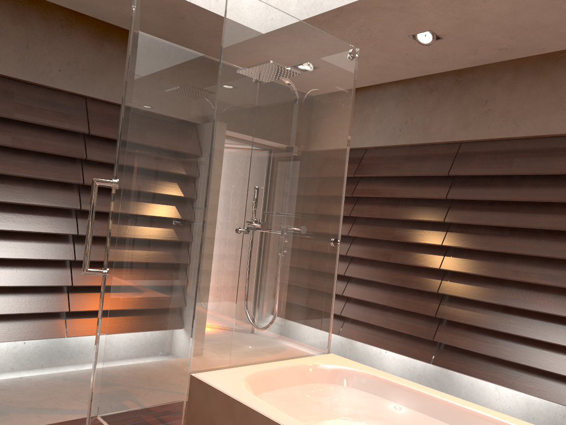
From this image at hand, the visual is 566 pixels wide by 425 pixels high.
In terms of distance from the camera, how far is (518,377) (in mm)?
3436

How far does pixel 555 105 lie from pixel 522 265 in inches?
45.2

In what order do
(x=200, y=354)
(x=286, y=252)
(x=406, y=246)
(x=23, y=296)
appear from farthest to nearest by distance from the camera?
(x=406, y=246)
(x=23, y=296)
(x=286, y=252)
(x=200, y=354)

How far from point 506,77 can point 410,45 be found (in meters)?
0.90

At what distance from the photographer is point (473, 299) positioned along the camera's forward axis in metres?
3.70

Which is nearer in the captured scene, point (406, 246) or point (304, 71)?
point (304, 71)

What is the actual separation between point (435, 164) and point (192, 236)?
7.08 feet

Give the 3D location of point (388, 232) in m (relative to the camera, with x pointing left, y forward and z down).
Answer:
(-0.94, 4.35, 0.17)

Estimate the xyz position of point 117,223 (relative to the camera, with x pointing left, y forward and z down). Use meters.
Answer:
(0.89, 2.63, 0.06)

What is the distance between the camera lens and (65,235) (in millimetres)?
3660

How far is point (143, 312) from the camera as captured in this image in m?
2.91

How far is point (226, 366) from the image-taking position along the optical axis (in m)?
2.24

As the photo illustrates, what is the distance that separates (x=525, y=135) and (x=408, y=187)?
102 centimetres

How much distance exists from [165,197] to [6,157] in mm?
1264

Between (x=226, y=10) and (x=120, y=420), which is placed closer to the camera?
(x=226, y=10)

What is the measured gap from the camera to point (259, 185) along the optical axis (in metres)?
2.32

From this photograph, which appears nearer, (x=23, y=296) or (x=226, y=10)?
(x=226, y=10)

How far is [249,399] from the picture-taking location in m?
1.86

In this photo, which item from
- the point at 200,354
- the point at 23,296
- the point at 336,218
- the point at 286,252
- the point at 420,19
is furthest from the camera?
the point at 23,296

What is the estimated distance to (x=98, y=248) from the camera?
12.4ft

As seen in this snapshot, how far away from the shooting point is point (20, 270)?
3.43 meters

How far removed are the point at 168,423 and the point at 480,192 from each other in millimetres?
2725

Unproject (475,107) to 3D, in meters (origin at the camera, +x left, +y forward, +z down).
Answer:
(-1.53, 3.90, -0.84)
